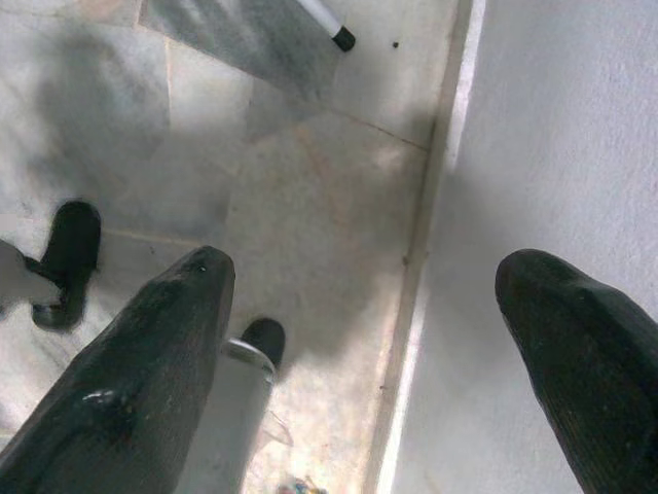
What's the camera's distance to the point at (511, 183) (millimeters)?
396 millimeters
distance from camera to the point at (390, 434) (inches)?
23.0 inches
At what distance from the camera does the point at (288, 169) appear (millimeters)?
643 millimeters
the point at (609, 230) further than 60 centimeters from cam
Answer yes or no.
no
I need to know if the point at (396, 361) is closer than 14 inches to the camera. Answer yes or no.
no
